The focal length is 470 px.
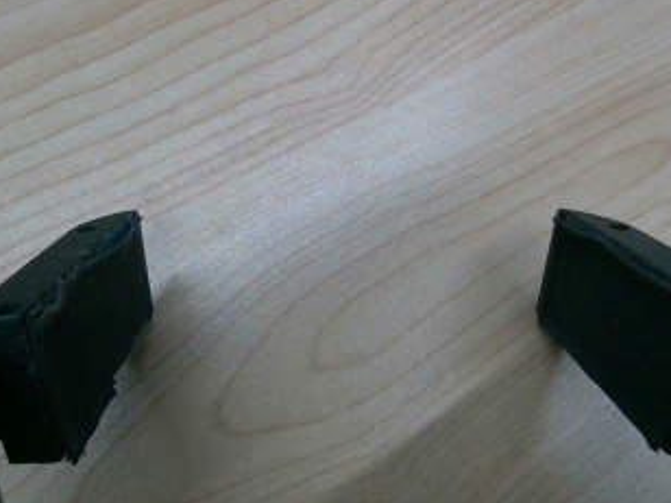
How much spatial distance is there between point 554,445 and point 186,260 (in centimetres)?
8.3

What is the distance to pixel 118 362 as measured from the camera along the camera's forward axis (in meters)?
0.077

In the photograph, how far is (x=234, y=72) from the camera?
12.4 cm

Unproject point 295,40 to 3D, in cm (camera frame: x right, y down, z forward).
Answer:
(-1.1, -5.8, 12.9)

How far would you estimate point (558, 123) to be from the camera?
0.123 metres

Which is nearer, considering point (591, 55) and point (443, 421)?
point (443, 421)

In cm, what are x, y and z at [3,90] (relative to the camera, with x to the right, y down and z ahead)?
(-8.6, -4.2, 11.8)

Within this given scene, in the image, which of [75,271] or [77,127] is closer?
[75,271]

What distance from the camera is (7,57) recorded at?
0.122m

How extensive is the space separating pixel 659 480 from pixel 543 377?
2.6 cm

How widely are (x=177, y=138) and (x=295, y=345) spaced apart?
0.194ft

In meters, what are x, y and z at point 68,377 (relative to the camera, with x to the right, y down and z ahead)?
(-0.037, 0.018, 0.064)

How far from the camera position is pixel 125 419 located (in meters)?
0.088

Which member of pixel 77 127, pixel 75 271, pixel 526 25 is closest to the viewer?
pixel 75 271

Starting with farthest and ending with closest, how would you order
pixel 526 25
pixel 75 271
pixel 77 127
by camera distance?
pixel 526 25, pixel 77 127, pixel 75 271

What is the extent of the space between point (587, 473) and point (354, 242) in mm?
63

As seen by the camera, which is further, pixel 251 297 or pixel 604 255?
pixel 251 297

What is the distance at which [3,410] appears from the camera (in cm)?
6.0

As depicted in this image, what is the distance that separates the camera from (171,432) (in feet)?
0.289

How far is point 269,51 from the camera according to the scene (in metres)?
0.127

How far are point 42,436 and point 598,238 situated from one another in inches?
3.44

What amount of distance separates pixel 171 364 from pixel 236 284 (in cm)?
2.1

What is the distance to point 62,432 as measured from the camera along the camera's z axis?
6.2cm
